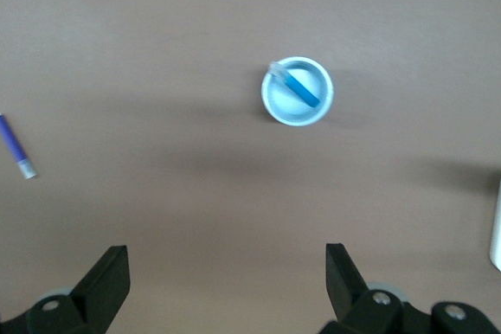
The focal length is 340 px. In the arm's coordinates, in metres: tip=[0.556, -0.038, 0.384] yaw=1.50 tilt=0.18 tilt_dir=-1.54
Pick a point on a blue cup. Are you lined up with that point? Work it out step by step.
Blue cup: pixel (269, 96)
Where the gripper would land: (283, 132)
Error right in the image ≈ -0.015 m
Error up in the image ≈ 0.061 m
Image right, in the arm's axes = (cos(yaw), sin(yaw)) = (cos(1.50), sin(1.50)) = (0.071, 0.997)
Image up, in the arm's axes = (-sin(yaw), cos(yaw)) = (-0.997, 0.071)
Move = error right × image right + error up × image up = -0.015 × (0.071, 0.997) + 0.061 × (-0.997, 0.071) = (-0.062, -0.011) m
Goal = tip + move = (0.556, -0.038) + (-0.062, -0.011) = (0.494, -0.049) m
Distance to move = √((-0.062)² + (-0.011)²) = 0.063 m
Lined up (within 0.02 m)? 0.063 ≥ 0.02, so no
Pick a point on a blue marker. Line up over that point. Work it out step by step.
Blue marker: pixel (302, 87)
Where the gripper would land: (283, 132)
Error right in the image ≈ 0.031 m
Error up in the image ≈ 0.072 m
Image right, in the arm's axes = (cos(yaw), sin(yaw)) = (cos(1.50), sin(1.50)) = (0.071, 0.997)
Image up, in the arm's axes = (-sin(yaw), cos(yaw)) = (-0.997, 0.071)
Move = error right × image right + error up × image up = 0.031 × (0.071, 0.997) + 0.072 × (-0.997, 0.071) = (-0.070, 0.036) m
Goal = tip + move = (0.556, -0.038) + (-0.070, 0.036) = (0.486, -0.002) m
Distance to move = √((-0.070)² + 0.036²) = 0.079 m
Lined up already (within 0.02 m)? 0.079 ≥ 0.02, so no
